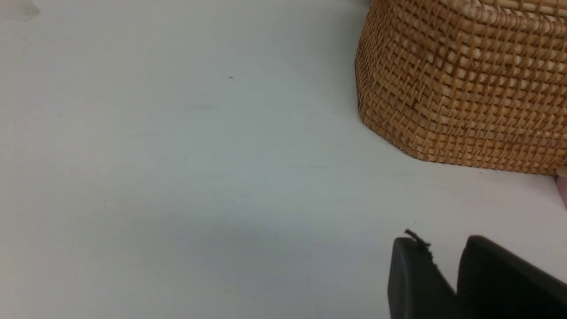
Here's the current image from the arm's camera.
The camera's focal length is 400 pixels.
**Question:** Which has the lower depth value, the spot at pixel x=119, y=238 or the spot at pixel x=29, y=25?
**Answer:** The spot at pixel x=119, y=238

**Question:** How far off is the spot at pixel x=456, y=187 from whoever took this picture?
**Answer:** 285 mm

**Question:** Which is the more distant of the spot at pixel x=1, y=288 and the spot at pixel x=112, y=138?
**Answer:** The spot at pixel x=112, y=138

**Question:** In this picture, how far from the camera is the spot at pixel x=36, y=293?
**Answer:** 190 mm

